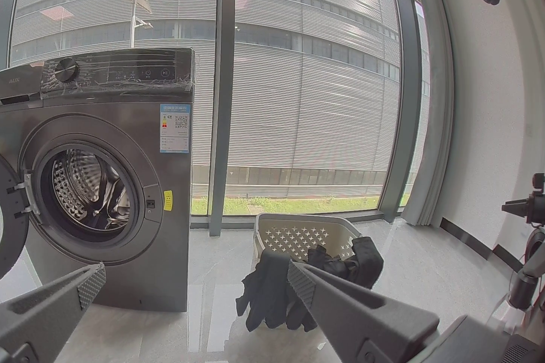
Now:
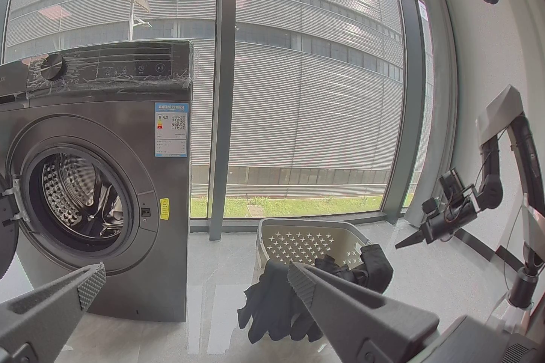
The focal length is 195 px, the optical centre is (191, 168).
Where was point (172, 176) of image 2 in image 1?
[175, 171]
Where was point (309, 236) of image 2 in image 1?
[304, 230]
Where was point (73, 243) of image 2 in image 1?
[80, 235]
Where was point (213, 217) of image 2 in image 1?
[213, 214]
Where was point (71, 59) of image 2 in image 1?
[83, 63]
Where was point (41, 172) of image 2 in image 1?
[51, 168]
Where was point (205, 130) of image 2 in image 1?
[205, 131]
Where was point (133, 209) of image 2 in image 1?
[138, 201]
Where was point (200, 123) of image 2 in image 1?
[200, 123]
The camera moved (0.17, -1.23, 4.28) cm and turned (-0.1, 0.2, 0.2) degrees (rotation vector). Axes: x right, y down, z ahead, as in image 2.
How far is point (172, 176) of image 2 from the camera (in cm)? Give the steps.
In image 1: (175, 171)
Lens distortion: small
Corrected for the turn = (175, 171) rotated by (0.1, -0.2, -0.2) degrees = (174, 171)
Disparity in y = 171 − 176 = -5 px, too small to triangulate
Depth ≈ 41.5 cm
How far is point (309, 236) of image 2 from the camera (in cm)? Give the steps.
In image 1: (304, 230)
Lens distortion: too large to triangulate
Depth ≈ 63.0 cm
